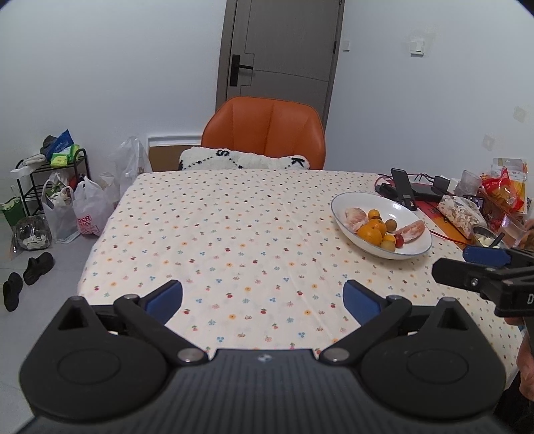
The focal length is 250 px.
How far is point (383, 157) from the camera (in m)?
1.298
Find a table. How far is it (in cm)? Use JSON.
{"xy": [207, 234], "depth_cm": 38.8}
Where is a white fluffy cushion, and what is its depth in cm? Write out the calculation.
Location: (244, 159)
Opposite edges: (179, 158), (305, 158)
Span in pixels = 305 - 179 = 126 px
True span: about 46.1 cm
Distance = focal length * true span / span in pixels = 250 * 46.1 / 126 = 91.5 cm
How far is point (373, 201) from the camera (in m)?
0.494
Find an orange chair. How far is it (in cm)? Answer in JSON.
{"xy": [265, 132], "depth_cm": 94.0}
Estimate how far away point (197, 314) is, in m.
0.261
